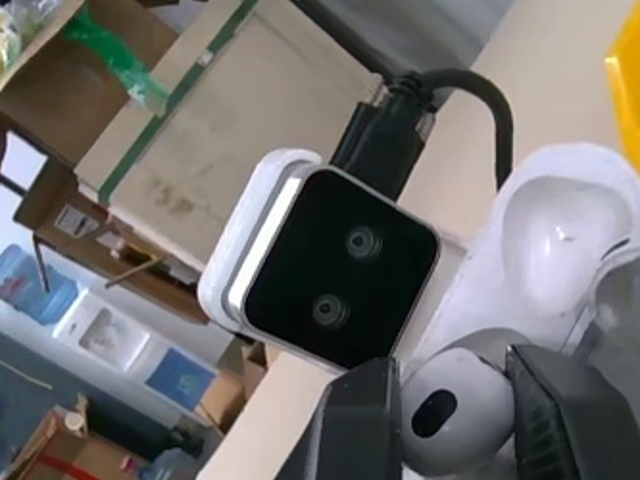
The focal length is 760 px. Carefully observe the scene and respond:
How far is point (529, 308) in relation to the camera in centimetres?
12.1

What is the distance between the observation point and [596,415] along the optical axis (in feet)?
0.23

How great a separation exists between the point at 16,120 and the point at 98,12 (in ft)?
0.57

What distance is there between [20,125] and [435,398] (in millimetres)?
1045

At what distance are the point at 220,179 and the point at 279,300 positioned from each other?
0.90m

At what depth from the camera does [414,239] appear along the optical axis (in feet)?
0.60

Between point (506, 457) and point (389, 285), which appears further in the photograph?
point (389, 285)

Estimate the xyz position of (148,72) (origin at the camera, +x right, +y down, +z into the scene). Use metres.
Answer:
(-0.220, -0.218, 1.054)

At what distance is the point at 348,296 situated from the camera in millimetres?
179

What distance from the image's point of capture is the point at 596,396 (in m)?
0.07

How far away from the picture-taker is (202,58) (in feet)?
3.47

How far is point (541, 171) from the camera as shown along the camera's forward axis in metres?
0.12

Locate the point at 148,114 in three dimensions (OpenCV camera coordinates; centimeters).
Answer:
(-21.7, -16.0, 103.6)

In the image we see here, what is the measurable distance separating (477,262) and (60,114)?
0.99m

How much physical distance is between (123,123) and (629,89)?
0.80 metres

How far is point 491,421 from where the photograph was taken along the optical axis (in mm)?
89

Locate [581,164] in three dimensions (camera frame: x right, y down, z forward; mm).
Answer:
(42, -12, 118)

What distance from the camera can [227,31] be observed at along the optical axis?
1.07 metres

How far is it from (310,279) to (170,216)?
35.26 inches
